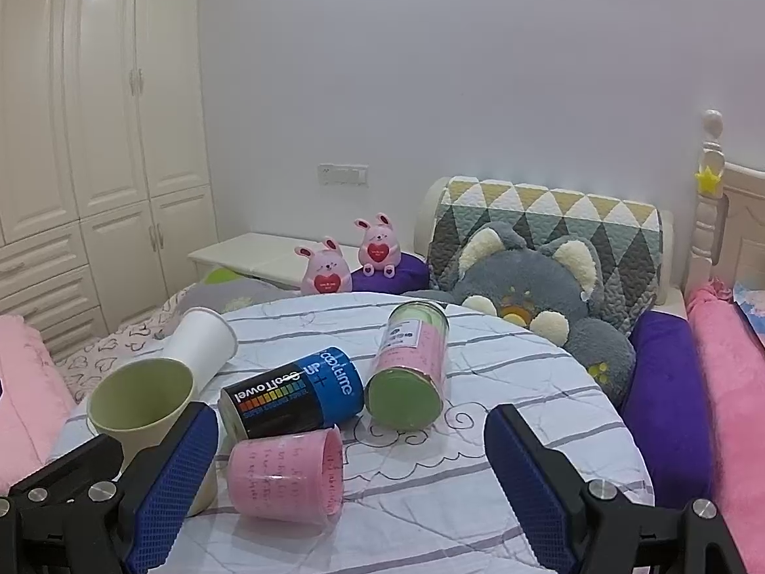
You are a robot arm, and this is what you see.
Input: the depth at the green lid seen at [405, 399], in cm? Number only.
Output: 31.6
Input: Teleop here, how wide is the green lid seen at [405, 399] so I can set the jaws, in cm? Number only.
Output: 5.9
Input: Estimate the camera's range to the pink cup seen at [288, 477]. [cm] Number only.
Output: 23.0
